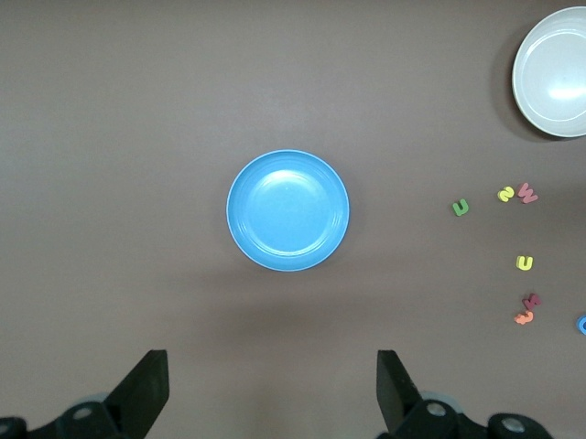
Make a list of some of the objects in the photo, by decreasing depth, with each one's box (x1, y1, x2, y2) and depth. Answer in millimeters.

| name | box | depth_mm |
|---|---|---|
| blue plate | [226, 150, 350, 272] | 592 |
| white plate | [513, 6, 586, 137] | 576 |

